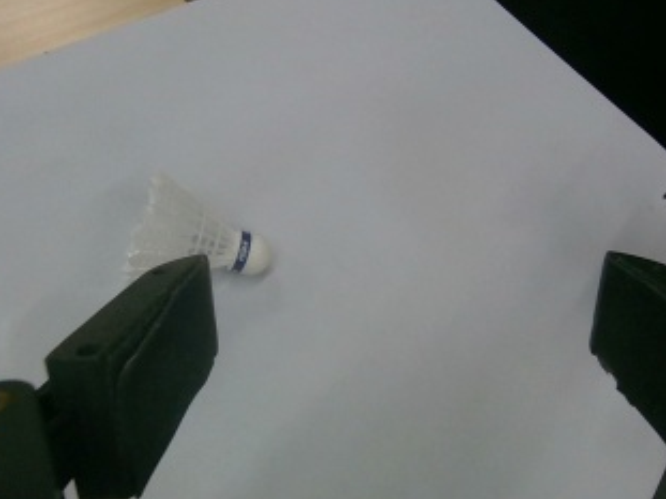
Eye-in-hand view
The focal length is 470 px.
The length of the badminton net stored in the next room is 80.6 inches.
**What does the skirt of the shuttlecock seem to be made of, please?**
It seems to be made of thin, translucent white plastic.

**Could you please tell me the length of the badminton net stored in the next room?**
The badminton net stored in the next room is 80.6 inches long.

**Can you measure the white feathered shuttlecock at pixel (x=198, y=240) to the spot at (x=495, y=277) (centimetres)?**
About 21.3 cm, straight-line.

**Answer this for the image: the white feathered shuttlecock at pixel (x=198, y=240) closer to the camera than the spot at (x=213, y=33)? Reply YES or NO.**
YES

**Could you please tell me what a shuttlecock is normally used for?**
It is normally hit back and forth with rackets in a game of badminton.

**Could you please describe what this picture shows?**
A white shuttlecock with a dark blue band lies on a pale, plain surface, with dark gripper fingers at the left and right edges and a bit of light wood-coloured surface in the top left corner.

